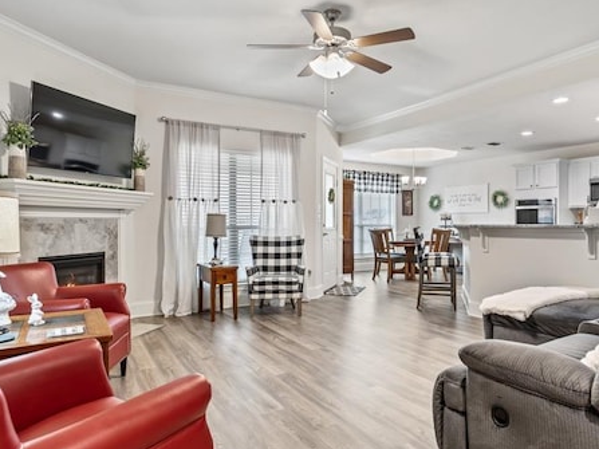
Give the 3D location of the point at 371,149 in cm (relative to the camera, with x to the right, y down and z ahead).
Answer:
(125, -129, 716)

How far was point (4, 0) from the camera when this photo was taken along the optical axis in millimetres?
3112

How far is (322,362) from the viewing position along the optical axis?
331 centimetres

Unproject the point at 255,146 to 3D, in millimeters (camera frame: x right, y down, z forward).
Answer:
(-560, -1006, 5475)

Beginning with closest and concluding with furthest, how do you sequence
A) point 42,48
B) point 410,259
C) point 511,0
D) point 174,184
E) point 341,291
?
point 511,0
point 42,48
point 174,184
point 341,291
point 410,259

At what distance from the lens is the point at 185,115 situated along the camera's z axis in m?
5.09

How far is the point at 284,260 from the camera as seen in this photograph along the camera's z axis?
5.14 m

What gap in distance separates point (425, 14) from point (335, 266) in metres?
4.40

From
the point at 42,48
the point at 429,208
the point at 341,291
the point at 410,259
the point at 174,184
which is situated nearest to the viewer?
the point at 42,48

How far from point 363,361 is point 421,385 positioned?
601 millimetres

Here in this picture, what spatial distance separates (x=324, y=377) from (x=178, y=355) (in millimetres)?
1250

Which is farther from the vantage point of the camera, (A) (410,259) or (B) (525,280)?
(A) (410,259)

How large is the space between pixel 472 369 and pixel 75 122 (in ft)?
12.8

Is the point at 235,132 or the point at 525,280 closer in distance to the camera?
the point at 525,280

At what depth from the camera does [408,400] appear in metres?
2.58

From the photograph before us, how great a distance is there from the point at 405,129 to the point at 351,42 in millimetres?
2856

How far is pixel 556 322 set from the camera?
2893 mm

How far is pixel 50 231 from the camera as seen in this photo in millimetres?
3953

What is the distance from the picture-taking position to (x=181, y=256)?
497 cm

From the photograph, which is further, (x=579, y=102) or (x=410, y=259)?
(x=410, y=259)

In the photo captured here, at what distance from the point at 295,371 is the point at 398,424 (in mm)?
999

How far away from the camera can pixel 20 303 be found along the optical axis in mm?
2762

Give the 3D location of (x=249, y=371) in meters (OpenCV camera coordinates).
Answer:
(-0.35, 1.07, 3.12)
